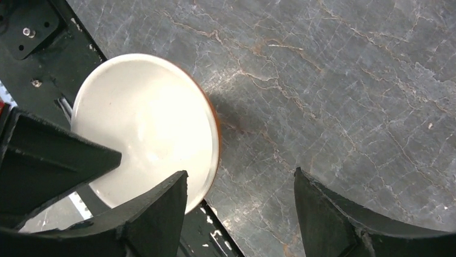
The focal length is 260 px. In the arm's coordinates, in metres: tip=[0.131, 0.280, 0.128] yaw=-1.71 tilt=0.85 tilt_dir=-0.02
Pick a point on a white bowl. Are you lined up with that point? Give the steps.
White bowl: at (143, 110)
Spot straight below the gripper: (257, 158)
Error right in the picture: about -0.088 m
Error up in the picture: about 0.043 m
Picture right, in the arm's axes = (cos(yaw), sin(yaw)) = (cos(-1.71), sin(-1.71)) = (-0.139, -0.990)
Picture up, in the arm's axes = (-sin(yaw), cos(yaw)) = (0.990, -0.139)
Move = error right * picture right + error up * picture up = -0.088 * (-0.139, -0.990) + 0.043 * (0.990, -0.139) = (0.055, 0.081) m
New position = tip + move = (0.131, 0.280) + (0.055, 0.081) = (0.186, 0.361) m
Distance to move = sqrt(0.055^2 + 0.081^2) = 0.098 m
Lined up (within 0.02 m)? 0.098 >= 0.02, so no
